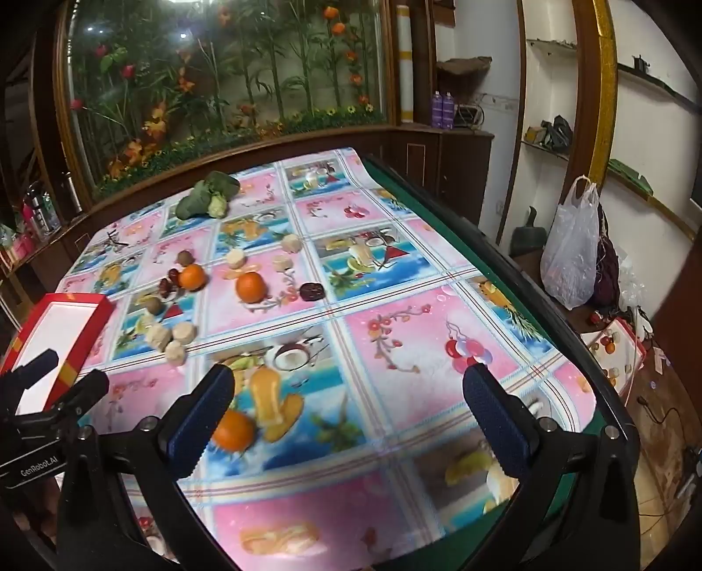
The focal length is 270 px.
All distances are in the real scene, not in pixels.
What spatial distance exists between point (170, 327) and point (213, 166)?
1106mm

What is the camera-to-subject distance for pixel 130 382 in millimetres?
197

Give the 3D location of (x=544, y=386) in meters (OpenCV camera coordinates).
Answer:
(0.157, 0.078, 0.164)

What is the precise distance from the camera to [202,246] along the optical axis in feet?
1.23

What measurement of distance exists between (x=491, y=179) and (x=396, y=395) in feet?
5.29

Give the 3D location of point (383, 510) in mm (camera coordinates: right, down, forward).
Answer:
(21, 132, 121)

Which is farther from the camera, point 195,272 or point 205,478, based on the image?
point 195,272

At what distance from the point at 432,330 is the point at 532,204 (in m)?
1.27

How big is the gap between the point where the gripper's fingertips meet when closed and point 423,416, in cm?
8.4

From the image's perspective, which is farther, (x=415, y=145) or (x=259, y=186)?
(x=415, y=145)

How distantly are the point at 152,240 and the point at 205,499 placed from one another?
47.2 cm

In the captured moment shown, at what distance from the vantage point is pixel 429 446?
0.15m

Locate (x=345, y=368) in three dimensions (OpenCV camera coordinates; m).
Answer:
(-0.002, 0.063, 0.211)

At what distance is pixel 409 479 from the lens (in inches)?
5.30

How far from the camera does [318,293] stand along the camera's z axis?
0.875ft

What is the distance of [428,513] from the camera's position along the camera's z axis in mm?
115

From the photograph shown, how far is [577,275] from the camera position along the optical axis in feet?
2.10

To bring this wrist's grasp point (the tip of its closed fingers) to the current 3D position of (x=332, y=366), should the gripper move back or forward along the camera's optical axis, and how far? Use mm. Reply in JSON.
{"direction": "forward", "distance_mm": 83}

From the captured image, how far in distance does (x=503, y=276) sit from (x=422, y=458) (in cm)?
22.1

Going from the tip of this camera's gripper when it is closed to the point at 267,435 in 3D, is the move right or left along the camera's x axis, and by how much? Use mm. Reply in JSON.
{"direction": "left", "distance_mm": 59}

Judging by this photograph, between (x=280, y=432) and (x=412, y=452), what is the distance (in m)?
0.09

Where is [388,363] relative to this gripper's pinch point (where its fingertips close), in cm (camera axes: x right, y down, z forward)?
(3.2, 2.3, 8.2)

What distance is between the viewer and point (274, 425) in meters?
0.17

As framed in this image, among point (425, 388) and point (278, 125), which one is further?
point (278, 125)

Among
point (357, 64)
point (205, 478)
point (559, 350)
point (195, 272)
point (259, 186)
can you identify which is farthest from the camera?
point (357, 64)

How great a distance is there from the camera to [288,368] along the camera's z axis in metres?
0.21

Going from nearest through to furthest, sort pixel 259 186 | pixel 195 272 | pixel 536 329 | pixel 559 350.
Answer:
pixel 559 350, pixel 536 329, pixel 195 272, pixel 259 186
